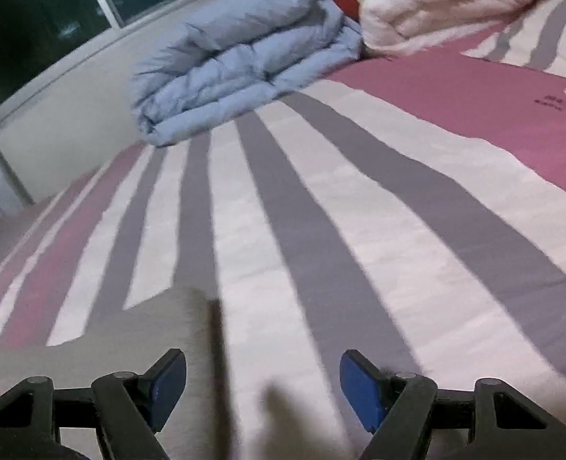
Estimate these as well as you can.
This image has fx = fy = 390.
Tell me the distance from the viewpoint to the blue folded quilt near 242,55. Use centimetres. A rough figure will do. Just the number. Answer: 78
How much larger is the depth of the surface at 419,29 than that of the surface at 150,198? Use centimetres. A rough figure will do. Just the number. Answer: 17
What's the camera's distance to the striped bedspread near 368,216? Use centimetres. A rough figure will do. Just the number. Answer: 29
Checking: how far is the surface at 336,422 from my camera right now? Use centimetres. A rough figure will do. Just the number. Answer: 16
